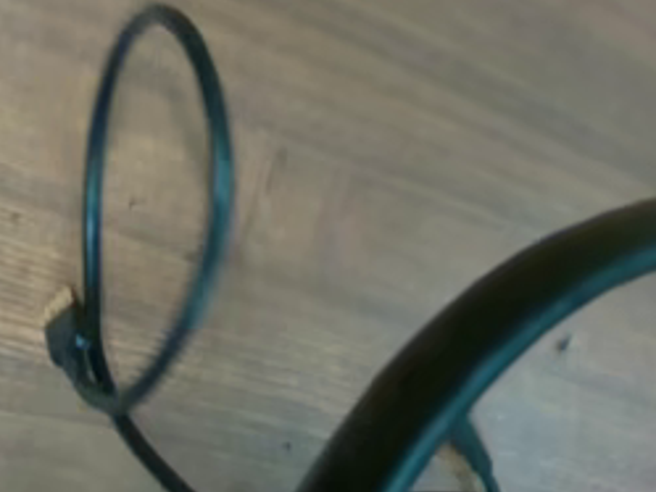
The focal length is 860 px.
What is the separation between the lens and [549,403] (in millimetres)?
407

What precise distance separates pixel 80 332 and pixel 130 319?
19 mm

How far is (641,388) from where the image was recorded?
43.9 centimetres

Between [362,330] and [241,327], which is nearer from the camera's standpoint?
[241,327]

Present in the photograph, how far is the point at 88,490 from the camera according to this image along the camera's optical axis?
11.43 inches

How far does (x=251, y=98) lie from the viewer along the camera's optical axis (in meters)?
0.321

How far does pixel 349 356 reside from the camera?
34.8cm

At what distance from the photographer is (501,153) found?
38.6 centimetres

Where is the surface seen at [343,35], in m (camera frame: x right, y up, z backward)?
(0.005, 0.081, -0.342)

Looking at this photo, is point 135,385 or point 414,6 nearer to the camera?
point 135,385

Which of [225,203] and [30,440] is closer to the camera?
[30,440]

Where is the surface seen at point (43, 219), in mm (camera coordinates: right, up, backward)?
(-96, 9, -280)

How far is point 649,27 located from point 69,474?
1.092 feet

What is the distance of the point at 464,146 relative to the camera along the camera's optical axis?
37.6 centimetres

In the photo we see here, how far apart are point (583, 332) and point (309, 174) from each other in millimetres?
164

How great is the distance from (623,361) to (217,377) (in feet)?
0.705

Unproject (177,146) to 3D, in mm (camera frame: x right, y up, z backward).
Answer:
(-55, 36, -306)

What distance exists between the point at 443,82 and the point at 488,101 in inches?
0.98

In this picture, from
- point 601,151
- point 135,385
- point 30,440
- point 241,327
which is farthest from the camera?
point 601,151

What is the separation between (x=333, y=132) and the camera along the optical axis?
34.1 cm

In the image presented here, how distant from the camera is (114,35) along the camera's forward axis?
29.2cm

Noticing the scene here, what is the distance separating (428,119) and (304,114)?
59 millimetres

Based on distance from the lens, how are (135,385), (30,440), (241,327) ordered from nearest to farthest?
(30,440) < (135,385) < (241,327)
